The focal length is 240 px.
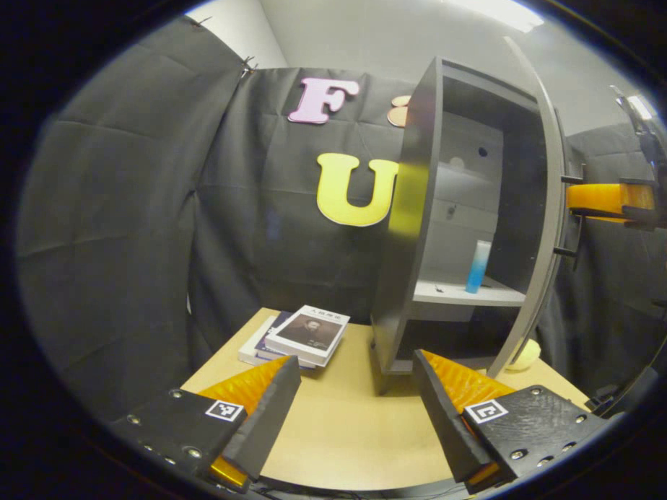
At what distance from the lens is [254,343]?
61.2cm

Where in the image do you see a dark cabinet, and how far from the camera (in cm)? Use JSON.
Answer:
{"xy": [416, 224], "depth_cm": 41.4}

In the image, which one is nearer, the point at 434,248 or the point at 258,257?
the point at 434,248

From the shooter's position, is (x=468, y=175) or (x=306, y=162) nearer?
(x=468, y=175)

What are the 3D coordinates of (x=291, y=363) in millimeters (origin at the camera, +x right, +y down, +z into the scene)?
(-30, 87, 136)

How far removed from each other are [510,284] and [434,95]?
0.630 metres

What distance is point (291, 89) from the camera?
2.732ft

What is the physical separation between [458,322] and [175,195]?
115.3cm

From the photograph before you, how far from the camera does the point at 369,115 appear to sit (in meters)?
0.869

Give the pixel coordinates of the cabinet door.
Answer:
[542,224]

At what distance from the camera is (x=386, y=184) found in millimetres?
854

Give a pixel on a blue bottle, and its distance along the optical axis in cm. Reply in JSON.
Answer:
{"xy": [478, 266], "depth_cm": 45.3}

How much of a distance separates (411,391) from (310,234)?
0.714m

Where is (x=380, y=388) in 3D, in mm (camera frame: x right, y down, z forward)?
(113, 413, 493)

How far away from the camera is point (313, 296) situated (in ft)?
3.053

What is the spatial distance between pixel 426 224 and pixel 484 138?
0.606 m

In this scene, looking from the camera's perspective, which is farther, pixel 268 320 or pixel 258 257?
pixel 258 257

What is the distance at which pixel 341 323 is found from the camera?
0.686 m

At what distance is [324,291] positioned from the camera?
92.6cm

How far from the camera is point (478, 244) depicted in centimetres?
45.3
